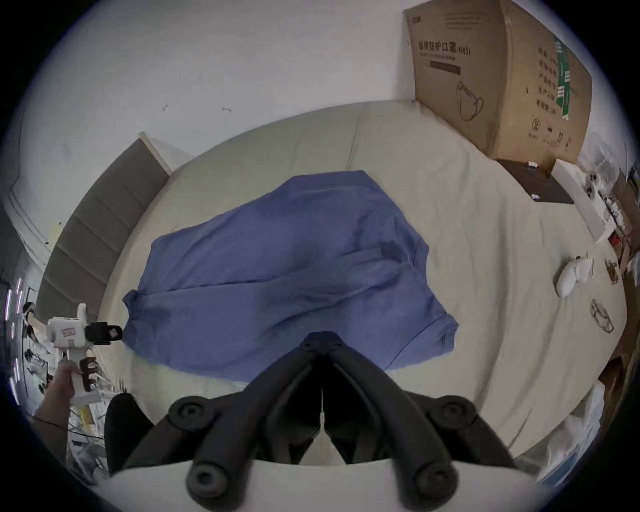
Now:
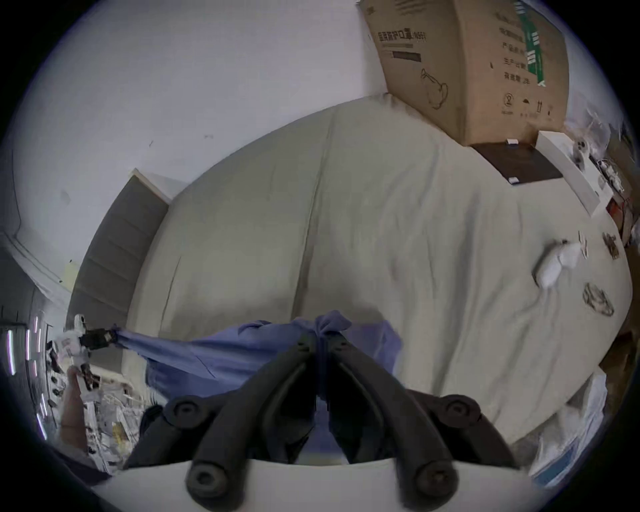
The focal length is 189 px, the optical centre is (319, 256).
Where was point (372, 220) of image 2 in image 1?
[410, 208]
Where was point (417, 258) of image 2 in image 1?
[458, 251]
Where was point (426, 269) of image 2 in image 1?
[467, 263]
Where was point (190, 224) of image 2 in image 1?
[192, 194]
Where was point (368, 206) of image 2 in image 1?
[404, 195]
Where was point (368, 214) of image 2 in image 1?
[405, 202]
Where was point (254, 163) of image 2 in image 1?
[272, 142]
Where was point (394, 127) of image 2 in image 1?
[425, 130]
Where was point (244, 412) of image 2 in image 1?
on the gripper
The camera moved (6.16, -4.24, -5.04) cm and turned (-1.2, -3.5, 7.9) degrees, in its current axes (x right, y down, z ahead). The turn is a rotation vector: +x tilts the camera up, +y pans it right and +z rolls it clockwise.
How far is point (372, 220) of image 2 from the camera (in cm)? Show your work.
Match in image 1: (410, 208)
Lens distortion: too large to triangulate
Depth ≈ 32.4 cm
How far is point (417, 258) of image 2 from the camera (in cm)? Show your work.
Match in image 1: (458, 251)
Lens distortion: too large to triangulate
Depth ≈ 26.3 cm
